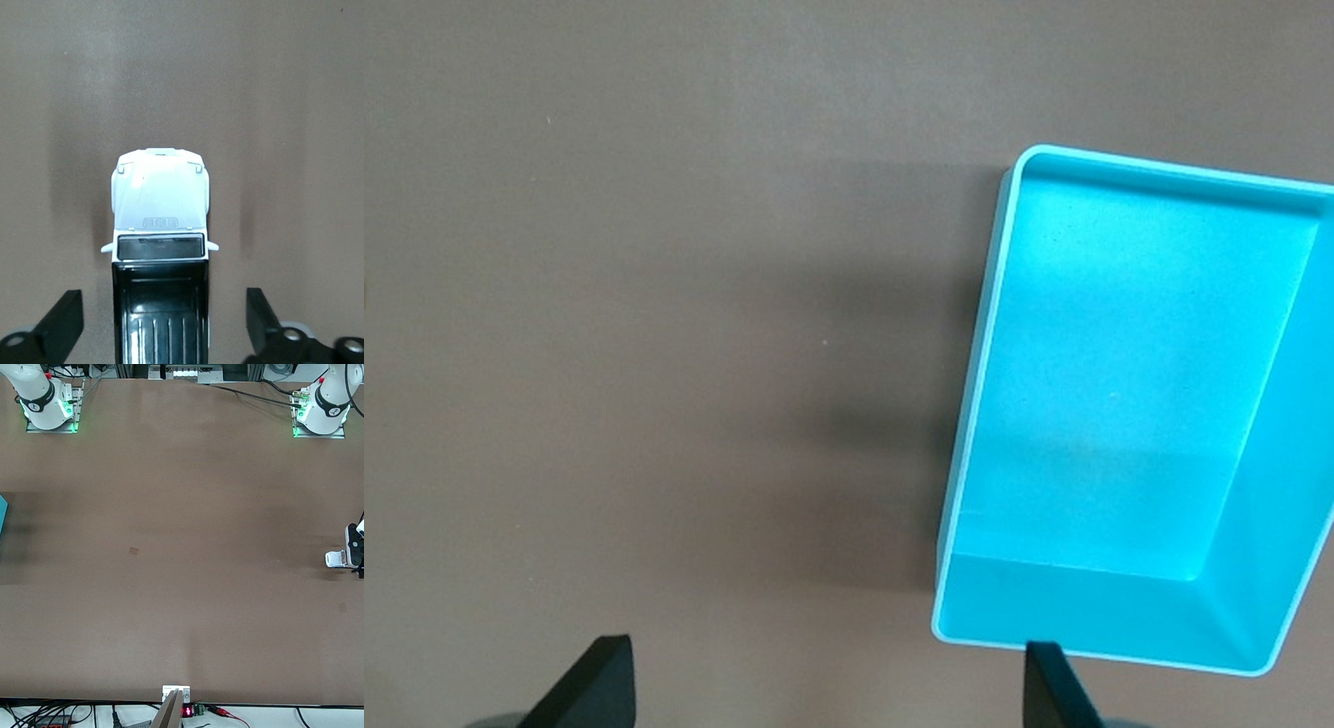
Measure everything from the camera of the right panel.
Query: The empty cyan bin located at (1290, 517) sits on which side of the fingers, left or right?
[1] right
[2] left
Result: 1
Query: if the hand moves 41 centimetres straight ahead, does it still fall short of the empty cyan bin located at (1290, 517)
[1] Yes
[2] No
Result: 2
